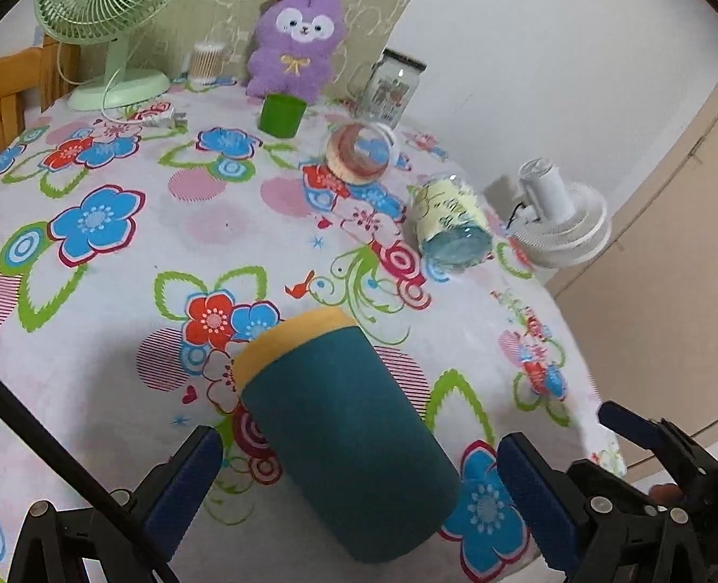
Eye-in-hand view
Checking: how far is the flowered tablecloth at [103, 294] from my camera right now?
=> roughly 16.3 centimeters
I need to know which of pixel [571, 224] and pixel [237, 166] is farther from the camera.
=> pixel [571, 224]
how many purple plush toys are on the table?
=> Just one
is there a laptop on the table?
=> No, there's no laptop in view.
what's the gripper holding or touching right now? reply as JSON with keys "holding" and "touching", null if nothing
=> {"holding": null, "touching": null}
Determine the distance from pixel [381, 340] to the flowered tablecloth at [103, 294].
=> roughly 19.1 centimeters
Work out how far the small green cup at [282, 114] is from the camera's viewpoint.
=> roughly 34.5 centimeters
